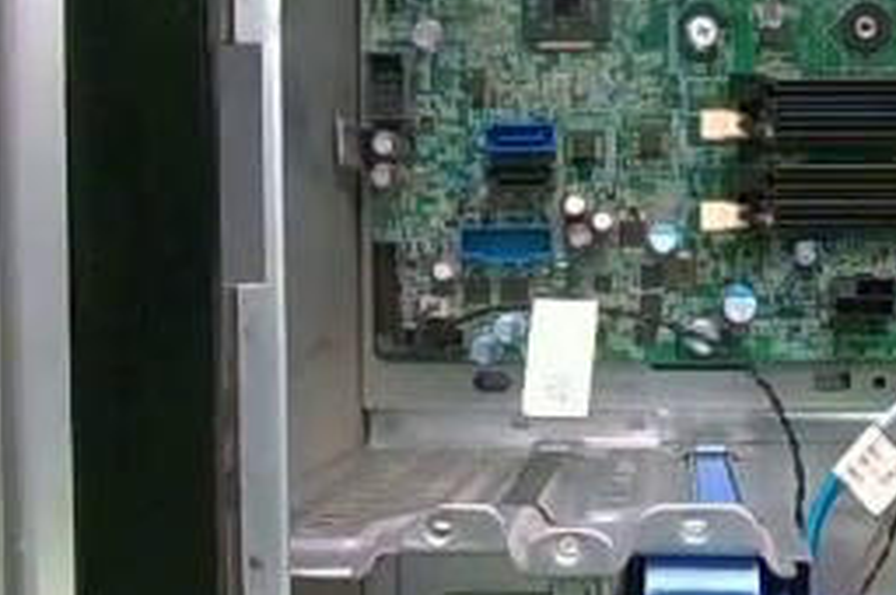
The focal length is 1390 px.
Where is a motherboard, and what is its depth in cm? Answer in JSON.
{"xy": [792, 43], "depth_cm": 33.1}
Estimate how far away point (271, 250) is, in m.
0.185
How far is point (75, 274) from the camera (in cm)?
17.9
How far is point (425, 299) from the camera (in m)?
0.331
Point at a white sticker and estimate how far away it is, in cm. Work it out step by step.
Pixel: (558, 355)
Opposite edges: (555, 419), (564, 301)
Size in pixels = sqrt((564 - 555)**2 + (419 - 301)**2) = 118 px
True size ~ 2.4 cm
Depth = focal length * true size / size in pixels = 1390 * 2.4 / 118 = 28.3 cm
